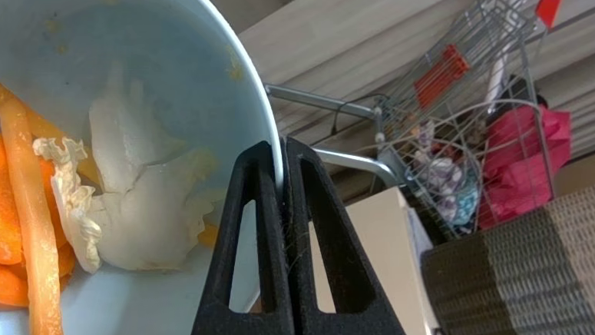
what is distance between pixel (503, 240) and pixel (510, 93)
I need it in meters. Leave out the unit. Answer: 0.542
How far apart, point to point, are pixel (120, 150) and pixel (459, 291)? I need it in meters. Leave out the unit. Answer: 0.980
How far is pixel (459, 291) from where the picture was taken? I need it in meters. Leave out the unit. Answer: 1.024
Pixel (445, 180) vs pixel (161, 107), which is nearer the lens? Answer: pixel (161, 107)
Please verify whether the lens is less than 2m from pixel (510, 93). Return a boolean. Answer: true
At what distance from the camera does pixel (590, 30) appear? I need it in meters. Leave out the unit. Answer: 1.579
